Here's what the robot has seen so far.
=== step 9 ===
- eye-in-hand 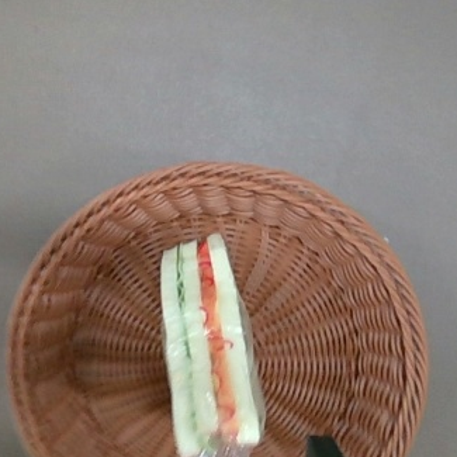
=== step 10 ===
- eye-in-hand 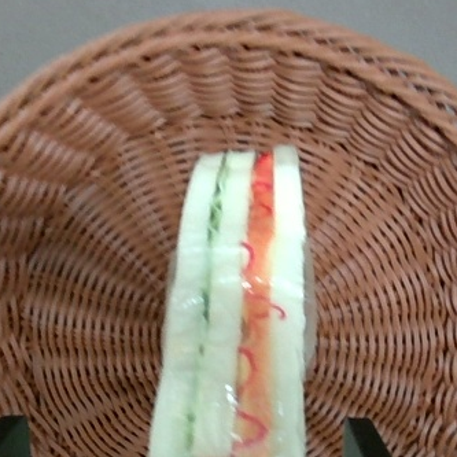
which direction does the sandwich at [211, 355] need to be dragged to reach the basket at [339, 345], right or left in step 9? Right
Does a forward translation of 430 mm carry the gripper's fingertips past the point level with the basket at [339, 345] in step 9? Yes
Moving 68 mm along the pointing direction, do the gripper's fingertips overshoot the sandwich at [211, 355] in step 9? No
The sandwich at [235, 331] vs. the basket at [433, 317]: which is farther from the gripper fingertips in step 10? The basket
